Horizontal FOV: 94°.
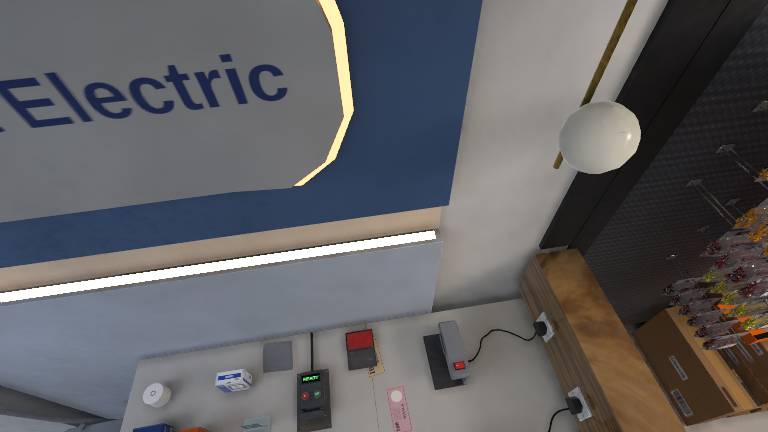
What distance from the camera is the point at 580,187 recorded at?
1.08 meters

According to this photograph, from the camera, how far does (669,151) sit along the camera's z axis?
1.01 meters

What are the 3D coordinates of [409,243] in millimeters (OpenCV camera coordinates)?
(79, 85, 1116)

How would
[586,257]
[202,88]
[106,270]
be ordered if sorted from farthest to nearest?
[586,257] > [106,270] > [202,88]

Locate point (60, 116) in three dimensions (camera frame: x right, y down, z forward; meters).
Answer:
(-0.531, -0.163, 0.594)

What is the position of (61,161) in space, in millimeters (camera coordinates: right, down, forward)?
(-587, -99, 658)

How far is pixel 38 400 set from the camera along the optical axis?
1.57 meters

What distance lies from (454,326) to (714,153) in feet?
3.15

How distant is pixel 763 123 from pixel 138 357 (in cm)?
219.7

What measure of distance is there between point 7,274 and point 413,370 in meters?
1.28

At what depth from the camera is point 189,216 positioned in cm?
86.4

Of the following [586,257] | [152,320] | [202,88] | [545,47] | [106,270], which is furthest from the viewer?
[586,257]

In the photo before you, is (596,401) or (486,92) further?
(596,401)

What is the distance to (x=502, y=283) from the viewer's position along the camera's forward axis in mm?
1549

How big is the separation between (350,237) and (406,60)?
599mm

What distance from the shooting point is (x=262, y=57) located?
57.1 centimetres

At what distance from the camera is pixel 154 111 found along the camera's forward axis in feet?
2.00

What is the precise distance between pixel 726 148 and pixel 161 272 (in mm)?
1679

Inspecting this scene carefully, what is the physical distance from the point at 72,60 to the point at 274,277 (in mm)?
738

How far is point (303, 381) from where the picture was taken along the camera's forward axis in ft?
4.30

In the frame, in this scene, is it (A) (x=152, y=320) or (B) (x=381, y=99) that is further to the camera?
(A) (x=152, y=320)

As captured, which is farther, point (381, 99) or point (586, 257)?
point (586, 257)

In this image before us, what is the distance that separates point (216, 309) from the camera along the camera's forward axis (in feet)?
4.02
